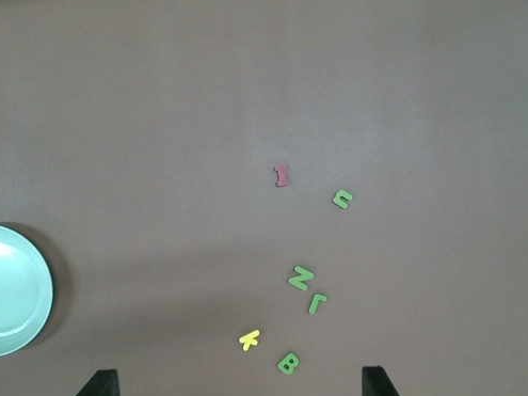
How far does the TCP still need to travel forward to reach the level of the green letters near (300, 284), in metres?
=> About 0.41 m
The green letters near (300, 284) is on the left or the right of the end effector?
=> Right
